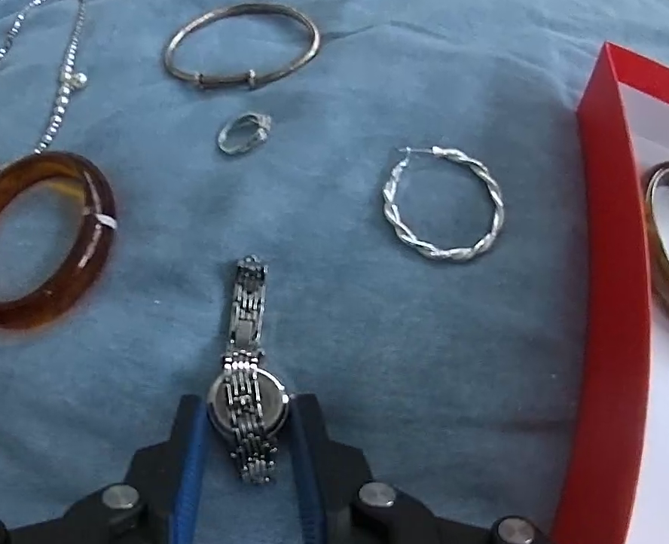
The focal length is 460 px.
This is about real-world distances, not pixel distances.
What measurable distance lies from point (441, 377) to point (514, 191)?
2.68 inches

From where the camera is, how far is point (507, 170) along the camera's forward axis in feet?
0.489

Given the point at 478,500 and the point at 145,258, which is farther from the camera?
the point at 145,258

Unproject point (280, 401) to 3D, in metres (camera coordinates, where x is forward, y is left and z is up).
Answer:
(0.117, 0.013, -0.034)

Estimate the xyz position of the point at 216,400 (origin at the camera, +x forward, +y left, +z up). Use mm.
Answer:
(115, 30, -34)

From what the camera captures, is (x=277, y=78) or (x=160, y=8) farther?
(x=160, y=8)

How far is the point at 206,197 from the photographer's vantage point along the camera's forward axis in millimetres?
150

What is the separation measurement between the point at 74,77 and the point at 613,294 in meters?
0.235

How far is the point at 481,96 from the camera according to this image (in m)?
0.164

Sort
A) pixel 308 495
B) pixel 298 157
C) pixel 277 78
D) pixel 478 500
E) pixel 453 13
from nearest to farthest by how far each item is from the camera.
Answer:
pixel 308 495, pixel 478 500, pixel 298 157, pixel 277 78, pixel 453 13

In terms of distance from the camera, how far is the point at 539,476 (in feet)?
0.354

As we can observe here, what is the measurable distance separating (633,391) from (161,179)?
0.524ft

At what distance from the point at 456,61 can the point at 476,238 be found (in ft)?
0.277

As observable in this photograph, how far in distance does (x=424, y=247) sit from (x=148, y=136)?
11.2 cm

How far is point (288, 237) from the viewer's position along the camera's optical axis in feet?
0.463

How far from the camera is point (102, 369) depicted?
0.125m

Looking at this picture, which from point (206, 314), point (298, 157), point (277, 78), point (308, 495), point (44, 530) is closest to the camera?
point (44, 530)

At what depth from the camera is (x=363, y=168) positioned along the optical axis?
5.92 inches

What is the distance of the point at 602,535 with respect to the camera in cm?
7.8

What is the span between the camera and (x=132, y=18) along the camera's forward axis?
7.98 inches

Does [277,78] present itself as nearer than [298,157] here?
No

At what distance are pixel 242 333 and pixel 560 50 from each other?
19.5 centimetres

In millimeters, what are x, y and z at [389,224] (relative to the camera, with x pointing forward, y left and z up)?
(141, -17, 14)
